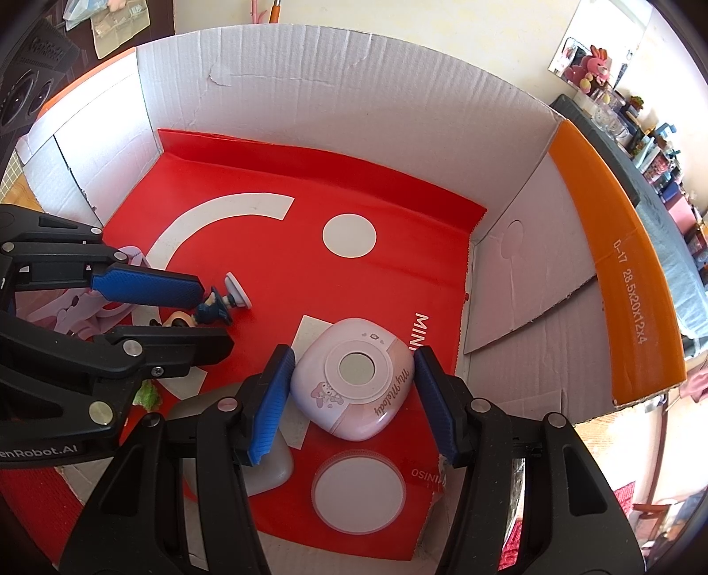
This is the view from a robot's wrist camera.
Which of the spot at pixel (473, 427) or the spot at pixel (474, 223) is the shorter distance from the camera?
the spot at pixel (473, 427)

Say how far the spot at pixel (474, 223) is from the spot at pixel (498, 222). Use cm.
roughly 1.8 centimeters

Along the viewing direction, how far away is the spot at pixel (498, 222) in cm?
roughly 14.9 centimeters

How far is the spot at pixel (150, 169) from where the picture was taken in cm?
roughly 17.0 centimeters

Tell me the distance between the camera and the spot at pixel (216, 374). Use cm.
roughly 11.6 centimeters

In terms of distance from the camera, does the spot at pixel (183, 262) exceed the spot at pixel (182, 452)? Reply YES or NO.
YES

